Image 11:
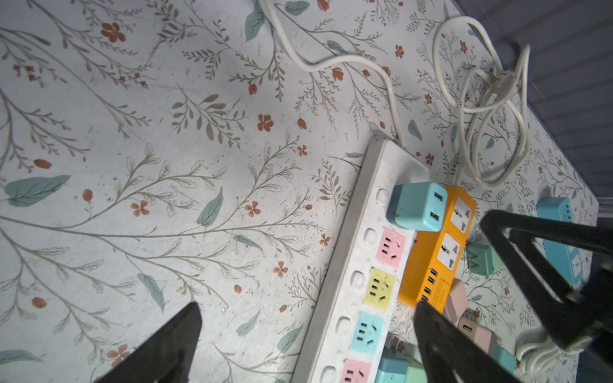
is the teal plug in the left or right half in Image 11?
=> right
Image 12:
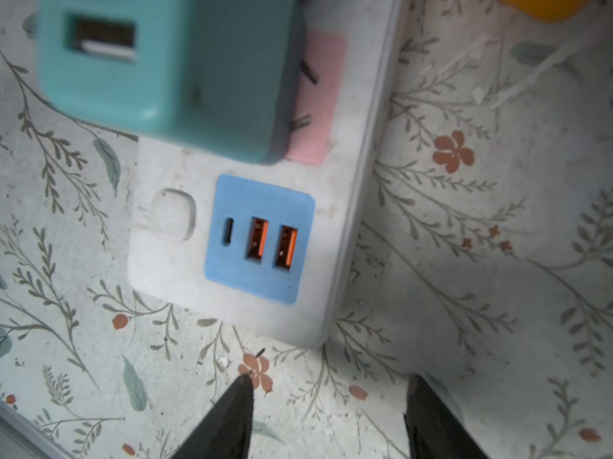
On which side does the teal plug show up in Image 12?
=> left
